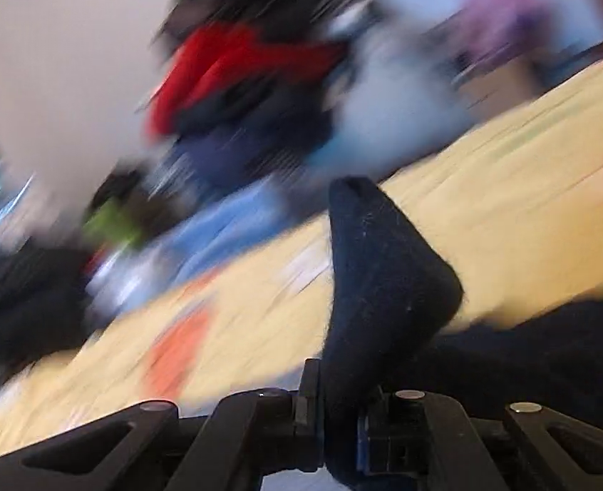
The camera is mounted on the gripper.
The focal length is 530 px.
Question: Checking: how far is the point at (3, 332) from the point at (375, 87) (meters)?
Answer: 1.282 meters

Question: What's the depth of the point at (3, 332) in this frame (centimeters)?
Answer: 82.1 centimeters

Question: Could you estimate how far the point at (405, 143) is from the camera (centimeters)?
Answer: 160.2 centimeters

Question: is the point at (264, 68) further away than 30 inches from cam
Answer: yep

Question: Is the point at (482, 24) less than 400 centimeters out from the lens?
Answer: yep

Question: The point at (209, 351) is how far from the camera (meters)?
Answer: 0.461 meters

